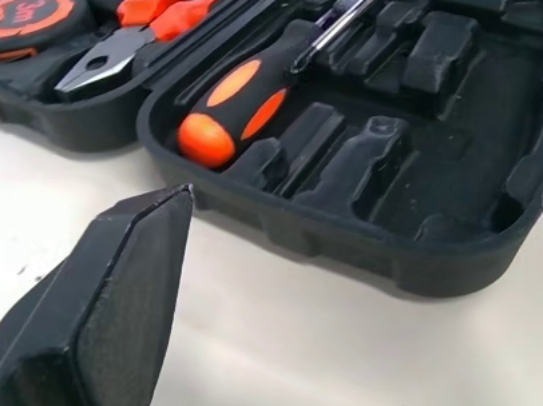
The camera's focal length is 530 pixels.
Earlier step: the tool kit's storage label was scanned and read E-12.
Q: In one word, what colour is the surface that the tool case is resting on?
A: White
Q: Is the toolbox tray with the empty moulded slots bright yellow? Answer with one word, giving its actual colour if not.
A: Black
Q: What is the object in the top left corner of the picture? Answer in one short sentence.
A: It is a tape measure.
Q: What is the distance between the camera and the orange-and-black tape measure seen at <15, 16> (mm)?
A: Maybe 253 mm.
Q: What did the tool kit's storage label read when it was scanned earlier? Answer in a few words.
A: It read E-12.
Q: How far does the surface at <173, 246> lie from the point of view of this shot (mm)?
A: Roughly 95 mm from the viewpoint.
